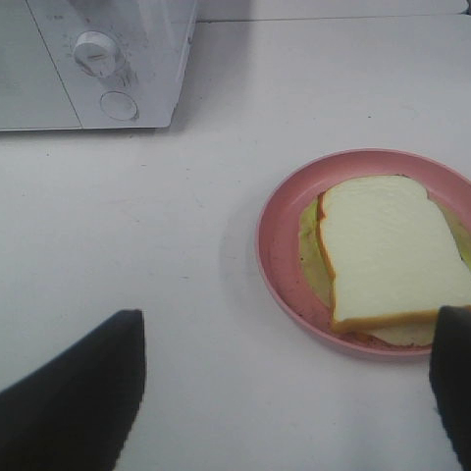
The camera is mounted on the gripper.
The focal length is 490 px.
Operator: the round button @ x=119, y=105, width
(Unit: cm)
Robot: approximately 3.6 cm
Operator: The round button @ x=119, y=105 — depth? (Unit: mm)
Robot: approximately 499 mm
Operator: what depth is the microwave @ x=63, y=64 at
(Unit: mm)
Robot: approximately 462 mm
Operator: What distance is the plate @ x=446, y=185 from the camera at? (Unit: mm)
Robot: approximately 452 mm
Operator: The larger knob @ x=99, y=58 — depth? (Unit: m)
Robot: approximately 0.439 m
